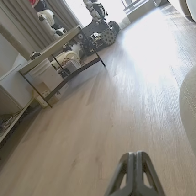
As seen in the photo, which lies farther from the camera: the point at <17, 30> or the point at <44, 78>? Reply in plain English.
Answer: That's the point at <17, 30>.
As seen in the photo, which lies farther from the camera: the point at <112, 142> or the point at <8, 2>? Reply in plain English.
Answer: That's the point at <8, 2>.
As seen in the photo, which lies farther from the camera: the point at <68, 153> or the point at <13, 45>? Reply in plain English.
Answer: That's the point at <13, 45>.
Does the point at <166, 69> fall at a range of less than 0.87 metres from the camera?
Answer: no
how far the point at <8, 2> from the point at <68, 153>
Reply in plain English.
Answer: Somewhere around 3.04 metres.
I need the actual distance from the point at <13, 45> to the point at <166, 69>, not the on-screen one. Reply in plain English.
Answer: roughly 2.17 metres
